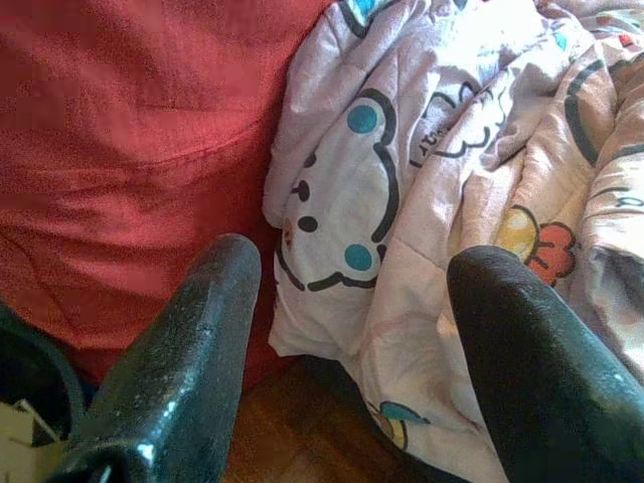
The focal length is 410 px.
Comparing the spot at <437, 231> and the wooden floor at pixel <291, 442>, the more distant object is the wooden floor at pixel <291, 442>.
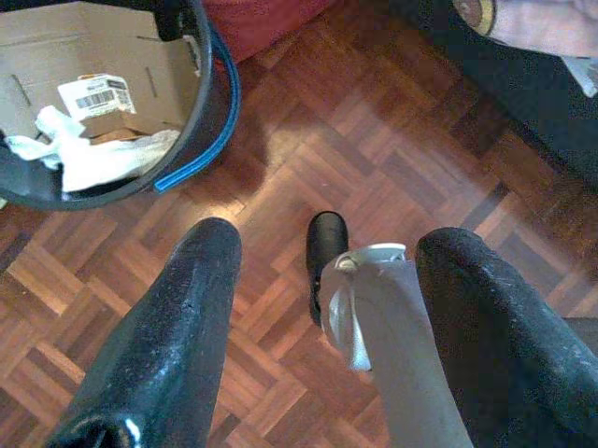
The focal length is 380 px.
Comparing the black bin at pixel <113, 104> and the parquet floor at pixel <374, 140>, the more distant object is the parquet floor.
